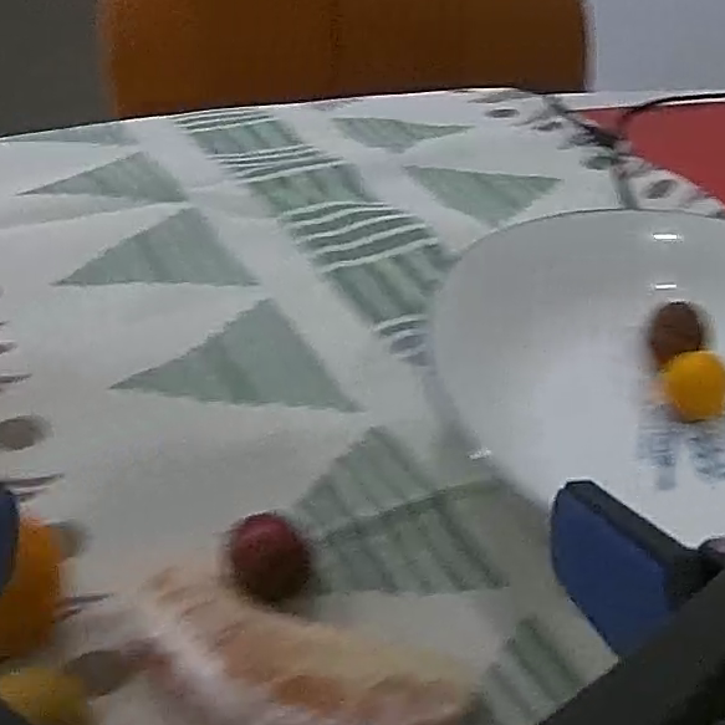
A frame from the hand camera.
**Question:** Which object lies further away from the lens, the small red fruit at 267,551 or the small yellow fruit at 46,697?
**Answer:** The small red fruit is more distant.

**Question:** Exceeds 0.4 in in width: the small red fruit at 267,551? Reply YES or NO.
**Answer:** YES

